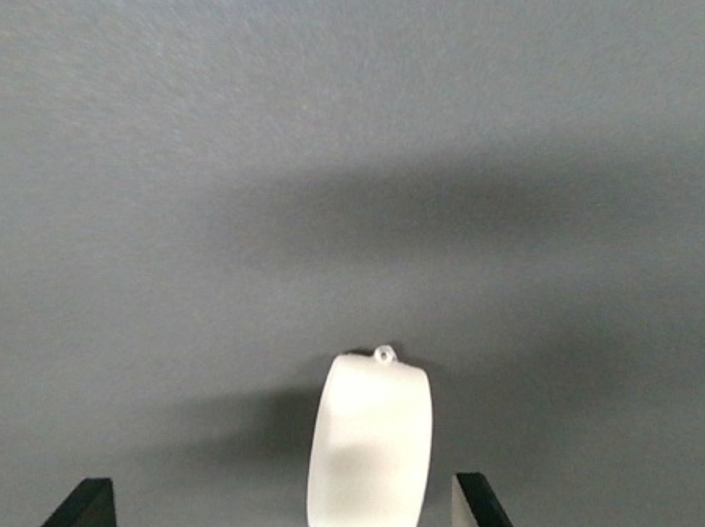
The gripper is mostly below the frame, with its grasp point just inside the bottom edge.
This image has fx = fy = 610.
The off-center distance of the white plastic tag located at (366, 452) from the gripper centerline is 1 inch right.
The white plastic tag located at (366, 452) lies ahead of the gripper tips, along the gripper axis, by 1 inch.
